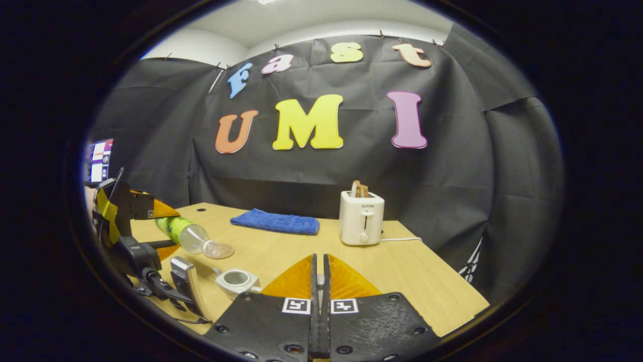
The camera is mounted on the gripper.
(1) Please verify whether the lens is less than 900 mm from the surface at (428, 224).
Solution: Yes
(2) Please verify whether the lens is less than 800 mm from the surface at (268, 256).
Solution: Yes
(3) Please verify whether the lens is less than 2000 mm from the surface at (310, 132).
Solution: Yes
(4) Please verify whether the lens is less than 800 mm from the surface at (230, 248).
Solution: Yes
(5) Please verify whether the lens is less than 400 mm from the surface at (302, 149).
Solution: No
